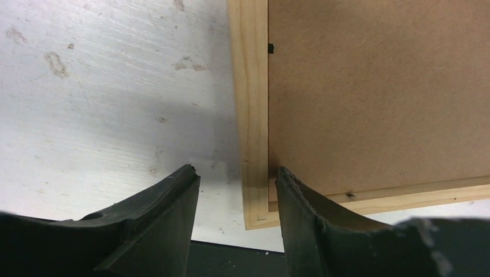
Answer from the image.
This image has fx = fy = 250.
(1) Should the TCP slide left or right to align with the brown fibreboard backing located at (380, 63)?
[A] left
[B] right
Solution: [B] right
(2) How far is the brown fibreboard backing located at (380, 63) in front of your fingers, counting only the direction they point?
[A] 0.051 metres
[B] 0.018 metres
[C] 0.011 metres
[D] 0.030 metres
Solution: [D] 0.030 metres
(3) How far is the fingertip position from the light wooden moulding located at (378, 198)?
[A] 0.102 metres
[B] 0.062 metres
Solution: [A] 0.102 metres
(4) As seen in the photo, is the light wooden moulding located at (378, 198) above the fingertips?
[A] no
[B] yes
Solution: [A] no
